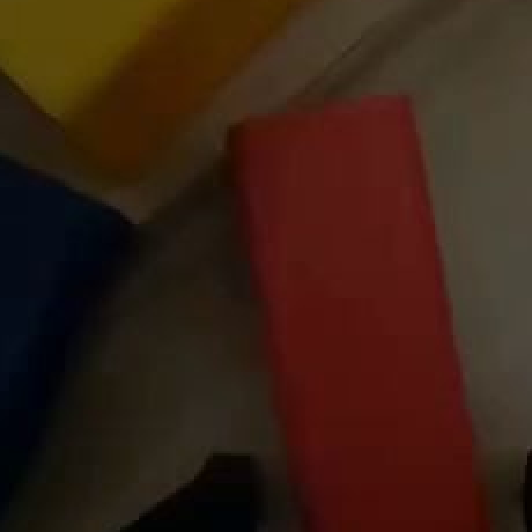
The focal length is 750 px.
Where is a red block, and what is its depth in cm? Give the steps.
Position in the image: (327, 163)
Opposite edges: (280, 416), (462, 383)
Size in pixels = sqrt((462 - 280)**2 + (416 - 383)**2) = 185 px
True size ~ 2.4 cm
Distance = focal length * true size / size in pixels = 750 * 2.4 / 185 = 9.7 cm
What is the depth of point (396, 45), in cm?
10.7
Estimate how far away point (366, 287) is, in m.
0.10
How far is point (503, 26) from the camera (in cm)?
10.8
